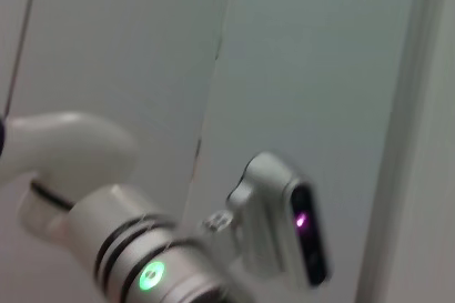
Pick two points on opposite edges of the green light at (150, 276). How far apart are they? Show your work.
True size ≈ 1.6 cm
Edges: (144, 289), (158, 261)
Size in the image = √((158 - 144)² + (289 - 261)²) = 31 px
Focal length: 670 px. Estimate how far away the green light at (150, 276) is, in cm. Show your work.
Distance from the camera = focal length · true size / size in the image = 670 · 1.6 / 31 = 34.6 cm
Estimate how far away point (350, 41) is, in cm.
144.1
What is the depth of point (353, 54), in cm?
144.0
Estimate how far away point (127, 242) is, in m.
0.395
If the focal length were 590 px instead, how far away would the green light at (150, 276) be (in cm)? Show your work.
Distance from the camera = focal length · true size / size in the image = 590 · 1.6 / 31 = 30.5 cm
